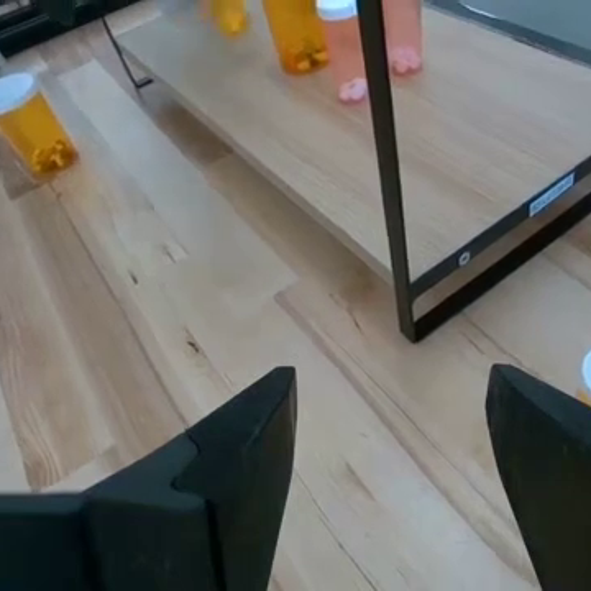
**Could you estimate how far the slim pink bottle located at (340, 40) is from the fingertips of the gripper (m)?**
approximately 0.273 m

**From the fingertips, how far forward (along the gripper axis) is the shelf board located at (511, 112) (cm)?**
approximately 23.8 cm

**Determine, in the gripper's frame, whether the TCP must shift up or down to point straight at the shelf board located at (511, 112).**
up

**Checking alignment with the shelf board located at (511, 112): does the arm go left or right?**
right

